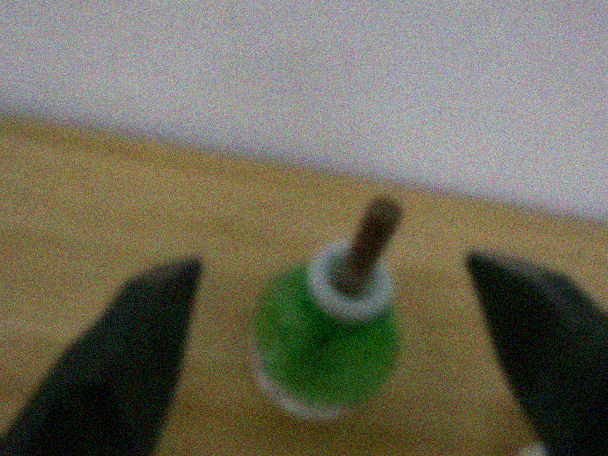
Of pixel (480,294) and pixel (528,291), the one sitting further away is pixel (480,294).
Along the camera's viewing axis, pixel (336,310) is 4 inches out.
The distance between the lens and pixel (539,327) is 3 inches.
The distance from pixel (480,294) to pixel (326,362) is 2 inches.
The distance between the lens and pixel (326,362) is 4 inches.
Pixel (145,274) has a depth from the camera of 3 inches.
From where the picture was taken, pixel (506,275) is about 3 inches away.
